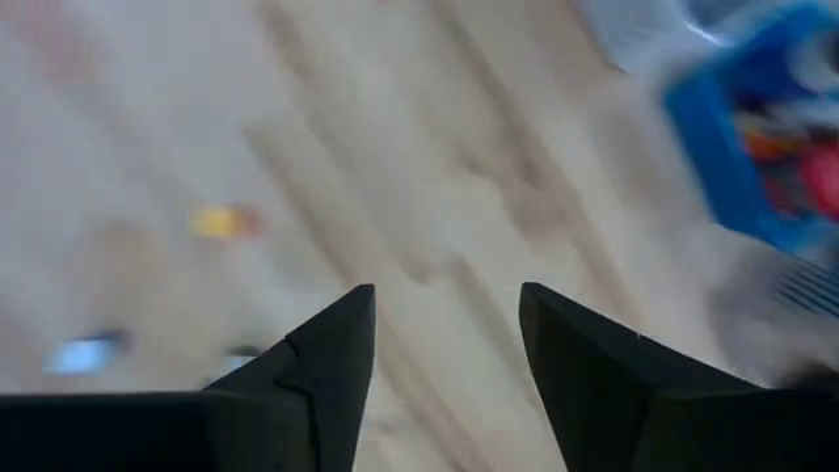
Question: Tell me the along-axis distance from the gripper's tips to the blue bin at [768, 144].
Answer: Estimated 21.5 centimeters.

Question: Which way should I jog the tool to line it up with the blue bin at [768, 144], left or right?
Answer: Easy: right.

